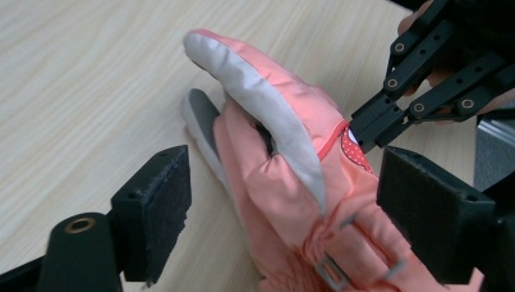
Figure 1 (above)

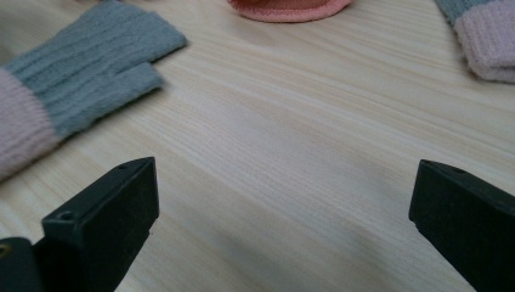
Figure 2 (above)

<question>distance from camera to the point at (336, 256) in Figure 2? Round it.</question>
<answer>Along the camera's viewing axis, the point at (336, 256) in Figure 2 is 11 cm out.</answer>
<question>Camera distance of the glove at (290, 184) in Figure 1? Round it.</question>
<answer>The distance between the lens and the glove at (290, 184) in Figure 1 is 14 cm.</answer>
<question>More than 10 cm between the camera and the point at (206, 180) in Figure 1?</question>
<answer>Yes.</answer>
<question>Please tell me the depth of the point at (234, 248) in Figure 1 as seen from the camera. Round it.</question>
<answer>The point at (234, 248) in Figure 1 sits 19 cm from the camera.</answer>
